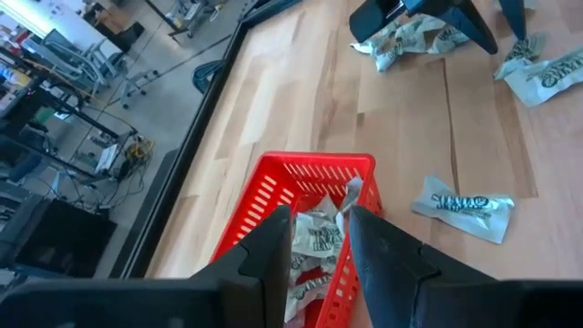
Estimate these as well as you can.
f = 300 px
Operator: To end up at the red basket located at (294, 177), should the crinkled packet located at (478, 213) be nudged left or right?
A) left
B) right
Robot: A)
Operator: Does moving the gripper forward 21 centimetres result in the fingertips passing the red basket located at (294, 177)?
A) Yes
B) No
Robot: A)
